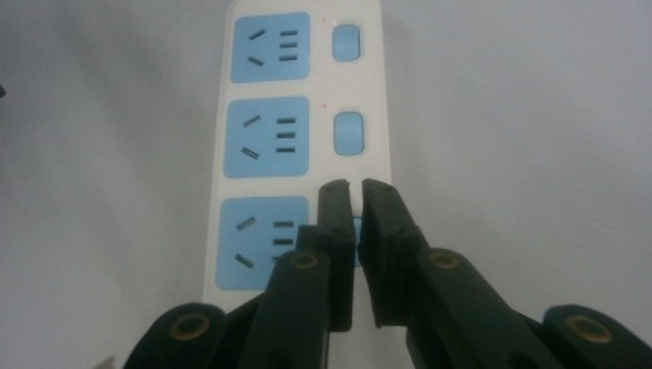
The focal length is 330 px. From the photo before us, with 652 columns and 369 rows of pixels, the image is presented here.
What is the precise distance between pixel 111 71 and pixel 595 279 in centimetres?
25.5

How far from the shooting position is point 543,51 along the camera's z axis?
0.16 m

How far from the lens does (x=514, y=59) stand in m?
0.16

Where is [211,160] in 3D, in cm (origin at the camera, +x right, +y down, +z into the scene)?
(-5.6, -1.2, 16.5)

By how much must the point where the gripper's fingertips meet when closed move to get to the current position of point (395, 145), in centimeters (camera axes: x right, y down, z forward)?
(2.5, -2.7, 4.5)

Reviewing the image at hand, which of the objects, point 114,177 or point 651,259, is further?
point 114,177

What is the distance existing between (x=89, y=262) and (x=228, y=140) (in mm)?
94

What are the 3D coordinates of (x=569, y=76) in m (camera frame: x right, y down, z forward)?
(0.116, -0.052, 0.157)

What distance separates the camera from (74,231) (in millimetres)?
162

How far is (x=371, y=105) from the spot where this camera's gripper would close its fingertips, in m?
0.05

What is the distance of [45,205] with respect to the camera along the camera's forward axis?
0.549 ft

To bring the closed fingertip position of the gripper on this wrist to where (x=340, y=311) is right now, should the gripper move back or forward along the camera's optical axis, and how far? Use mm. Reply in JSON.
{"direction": "back", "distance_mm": 36}

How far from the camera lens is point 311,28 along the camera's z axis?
145 millimetres

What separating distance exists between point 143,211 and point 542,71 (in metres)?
0.20

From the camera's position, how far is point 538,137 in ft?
0.50

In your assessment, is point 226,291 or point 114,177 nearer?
point 226,291

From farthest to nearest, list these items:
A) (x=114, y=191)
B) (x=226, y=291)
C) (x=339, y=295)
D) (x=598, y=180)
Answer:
(x=114, y=191)
(x=598, y=180)
(x=226, y=291)
(x=339, y=295)

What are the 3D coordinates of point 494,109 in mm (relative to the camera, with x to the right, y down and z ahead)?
(80, -36, 157)

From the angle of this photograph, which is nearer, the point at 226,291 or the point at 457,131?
the point at 226,291

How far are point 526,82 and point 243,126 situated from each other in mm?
134

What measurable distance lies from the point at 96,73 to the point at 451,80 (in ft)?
0.63

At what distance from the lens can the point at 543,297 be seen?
0.14m

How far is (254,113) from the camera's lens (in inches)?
5.37

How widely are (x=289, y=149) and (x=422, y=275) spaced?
79 mm

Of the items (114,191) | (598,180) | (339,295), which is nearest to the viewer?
(339,295)

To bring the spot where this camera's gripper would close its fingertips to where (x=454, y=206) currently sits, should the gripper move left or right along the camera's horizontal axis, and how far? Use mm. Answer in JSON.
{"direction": "right", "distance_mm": 48}

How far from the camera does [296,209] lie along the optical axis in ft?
0.41
